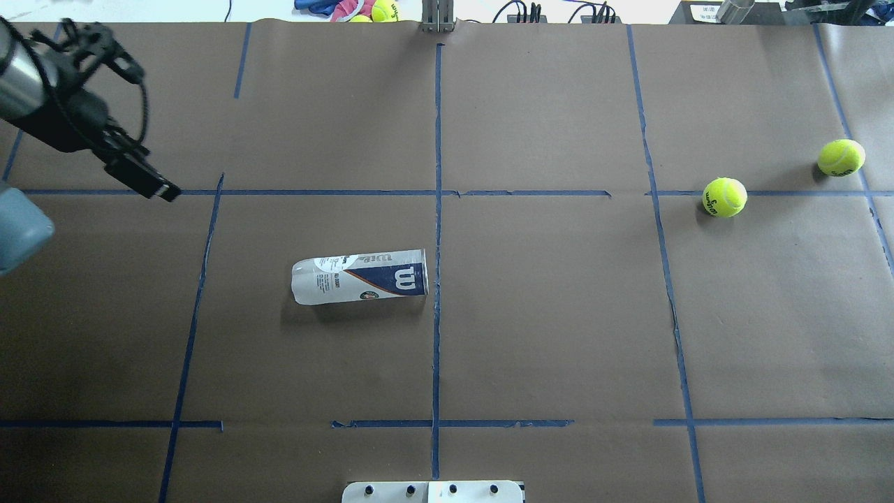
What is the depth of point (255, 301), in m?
0.824
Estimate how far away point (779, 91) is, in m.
0.981
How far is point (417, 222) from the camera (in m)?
0.878
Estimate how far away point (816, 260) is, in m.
0.856
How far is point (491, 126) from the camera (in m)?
0.949
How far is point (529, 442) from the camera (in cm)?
74.7
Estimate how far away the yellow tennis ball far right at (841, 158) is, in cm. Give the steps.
Opposite edges: (841, 138), (841, 177)
True size ≈ 6.8 cm
Size in the image = 177 - 138 = 39 px
Focal length ≈ 490 px
Distance = focal length · true size / size in the image = 490 · 6.8 / 39 = 85.4 cm
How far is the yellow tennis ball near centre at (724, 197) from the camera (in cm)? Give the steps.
Opposite edges: (724, 177), (724, 217)
True size ≈ 6.8 cm
Size in the image = 217 - 177 = 40 px
Distance = focal length · true size / size in the image = 490 · 6.8 / 40 = 83.3 cm
